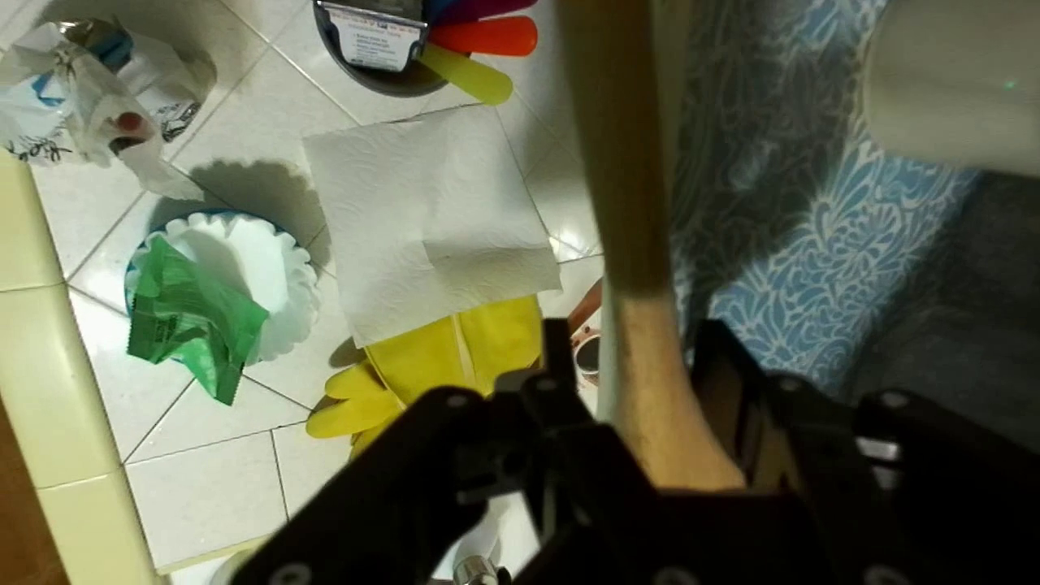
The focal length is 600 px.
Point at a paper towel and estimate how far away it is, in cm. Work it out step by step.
Location: (442, 250)
Edges: (331, 243), (524, 186)
Span in pixels = sqrt((524 - 331)^2 + (243 - 186)^2) = 201 px
Physical span ≈ 17.7 cm
Depth = focal length * physical span / span in pixels = 600 * 17.7 / 201 = 52.8 cm
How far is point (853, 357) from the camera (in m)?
0.22
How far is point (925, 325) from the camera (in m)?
0.22
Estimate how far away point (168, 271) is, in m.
0.39
